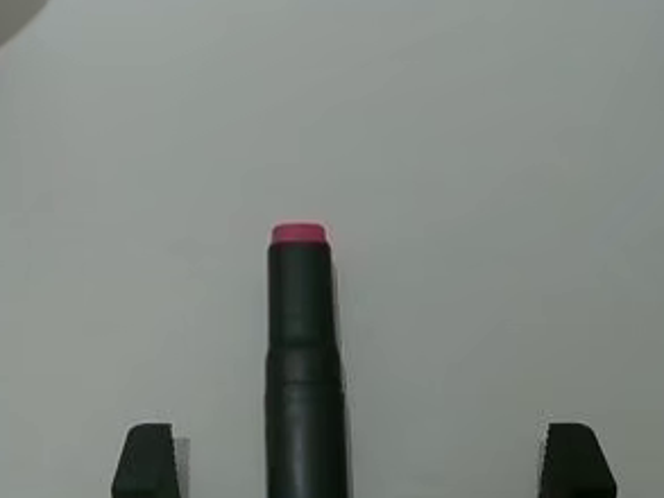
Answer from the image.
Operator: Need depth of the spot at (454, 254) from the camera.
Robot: 20.9 cm or so.
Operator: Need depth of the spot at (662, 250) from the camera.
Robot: 21.5 cm or so.
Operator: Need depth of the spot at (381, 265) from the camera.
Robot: 20.6 cm or so.
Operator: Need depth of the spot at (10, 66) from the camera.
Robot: 22.1 cm or so.
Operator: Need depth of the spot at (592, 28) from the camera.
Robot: 24.4 cm or so.
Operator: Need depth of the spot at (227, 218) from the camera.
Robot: 20.8 cm or so.
